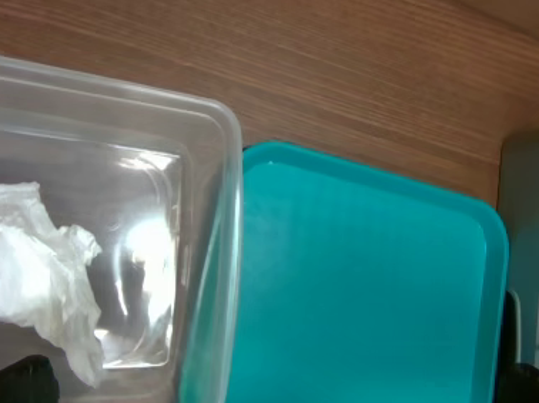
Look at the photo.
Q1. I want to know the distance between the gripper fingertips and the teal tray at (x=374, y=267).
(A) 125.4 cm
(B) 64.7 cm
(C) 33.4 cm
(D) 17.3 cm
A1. (C)

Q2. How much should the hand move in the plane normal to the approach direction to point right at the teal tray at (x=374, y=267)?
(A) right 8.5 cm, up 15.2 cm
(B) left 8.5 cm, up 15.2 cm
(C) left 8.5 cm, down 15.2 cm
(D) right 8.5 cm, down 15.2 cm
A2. (D)

